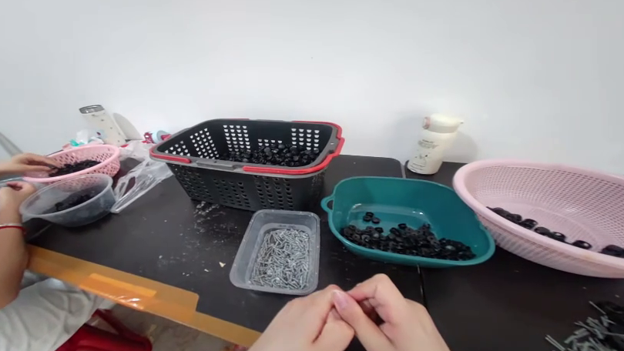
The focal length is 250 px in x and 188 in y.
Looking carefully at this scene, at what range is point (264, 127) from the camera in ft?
1.902

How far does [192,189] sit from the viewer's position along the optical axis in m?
0.508

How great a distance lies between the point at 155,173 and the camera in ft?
1.963

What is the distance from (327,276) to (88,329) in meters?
1.001

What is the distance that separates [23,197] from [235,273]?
555 mm

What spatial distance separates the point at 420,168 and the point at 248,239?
18.53 inches

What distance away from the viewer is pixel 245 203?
49.7cm

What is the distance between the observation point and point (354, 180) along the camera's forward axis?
50.1 centimetres

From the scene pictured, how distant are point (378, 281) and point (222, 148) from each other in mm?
562

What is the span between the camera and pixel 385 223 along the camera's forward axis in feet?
1.609

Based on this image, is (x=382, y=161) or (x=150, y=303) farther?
(x=382, y=161)

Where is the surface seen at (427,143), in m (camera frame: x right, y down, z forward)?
(0.250, -0.096, 0.593)

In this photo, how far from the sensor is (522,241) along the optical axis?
1.317 ft

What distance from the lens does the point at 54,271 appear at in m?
0.376

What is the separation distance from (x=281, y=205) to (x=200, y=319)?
0.254 m

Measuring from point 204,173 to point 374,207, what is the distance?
34.8cm

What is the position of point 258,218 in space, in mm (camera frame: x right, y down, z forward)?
(-94, 99, 424)

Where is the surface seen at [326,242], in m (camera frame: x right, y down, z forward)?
(0.022, 0.156, 0.447)

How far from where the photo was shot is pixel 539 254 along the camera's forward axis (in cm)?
40.3
